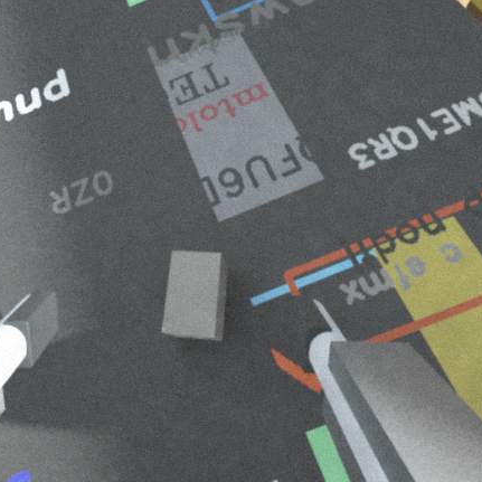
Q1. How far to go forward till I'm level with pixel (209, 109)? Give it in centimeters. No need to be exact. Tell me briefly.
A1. Roughly 8 centimeters ahead of the tips.

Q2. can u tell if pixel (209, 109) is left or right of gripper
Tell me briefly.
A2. Right, I think.

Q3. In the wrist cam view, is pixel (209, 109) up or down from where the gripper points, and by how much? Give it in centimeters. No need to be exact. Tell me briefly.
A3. 8 centimeters up in the wrist view.

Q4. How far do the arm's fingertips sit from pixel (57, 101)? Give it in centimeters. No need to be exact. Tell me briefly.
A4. I'd put it at 16 centimeters.

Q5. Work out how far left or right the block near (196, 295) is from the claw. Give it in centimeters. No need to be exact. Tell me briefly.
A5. Maybe 1 centimeter to the right.

